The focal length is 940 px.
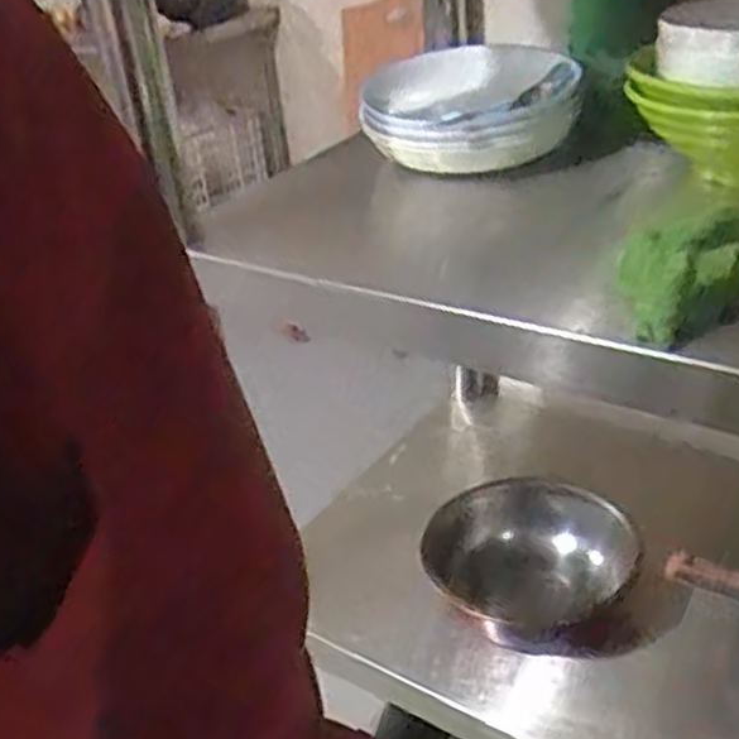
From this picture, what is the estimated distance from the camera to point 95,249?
31.3 centimetres

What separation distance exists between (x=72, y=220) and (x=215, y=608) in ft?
0.566

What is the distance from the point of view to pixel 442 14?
1.101m

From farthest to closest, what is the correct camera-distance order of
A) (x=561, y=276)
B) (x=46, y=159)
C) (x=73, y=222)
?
(x=561, y=276), (x=73, y=222), (x=46, y=159)

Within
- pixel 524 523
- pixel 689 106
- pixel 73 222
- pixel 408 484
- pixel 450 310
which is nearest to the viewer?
pixel 73 222

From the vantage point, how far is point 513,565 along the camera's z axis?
0.972 m

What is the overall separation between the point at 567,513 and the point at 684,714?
23.1 centimetres

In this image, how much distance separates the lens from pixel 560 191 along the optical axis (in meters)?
0.812

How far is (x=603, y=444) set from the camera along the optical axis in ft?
3.557

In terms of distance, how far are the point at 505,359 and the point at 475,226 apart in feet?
0.782

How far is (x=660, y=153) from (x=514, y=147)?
0.128 meters

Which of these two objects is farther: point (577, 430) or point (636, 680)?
point (577, 430)

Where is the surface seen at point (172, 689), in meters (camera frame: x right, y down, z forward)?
(-0.083, 0.134, 0.388)

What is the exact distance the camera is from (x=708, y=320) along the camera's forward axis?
553 mm

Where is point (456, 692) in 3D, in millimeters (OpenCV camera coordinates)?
(78, 288, 824)

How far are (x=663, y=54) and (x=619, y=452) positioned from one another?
0.474 metres

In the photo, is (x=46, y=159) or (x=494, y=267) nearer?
(x=46, y=159)

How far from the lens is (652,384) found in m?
0.574

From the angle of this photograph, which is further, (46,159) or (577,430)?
(577,430)

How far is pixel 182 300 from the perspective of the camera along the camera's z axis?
32.4cm

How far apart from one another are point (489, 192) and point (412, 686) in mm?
447

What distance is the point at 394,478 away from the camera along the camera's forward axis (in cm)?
111.3

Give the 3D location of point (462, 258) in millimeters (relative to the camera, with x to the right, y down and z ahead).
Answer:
(87, -104, 879)
